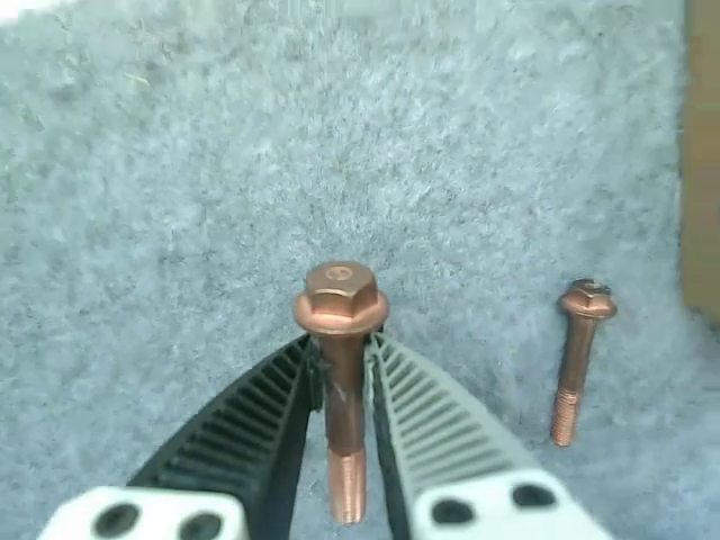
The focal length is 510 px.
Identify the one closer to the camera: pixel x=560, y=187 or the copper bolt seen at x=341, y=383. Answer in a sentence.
Pixel x=560, y=187 and the copper bolt seen at x=341, y=383 differ in depth, and the closer of them is the copper bolt seen at x=341, y=383.
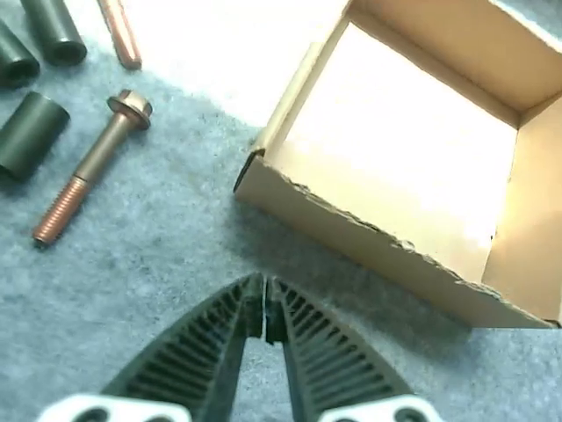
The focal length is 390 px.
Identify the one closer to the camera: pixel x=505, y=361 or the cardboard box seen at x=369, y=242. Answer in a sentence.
Pixel x=505, y=361 and the cardboard box seen at x=369, y=242 differ in depth, and the closer of them is the cardboard box seen at x=369, y=242.
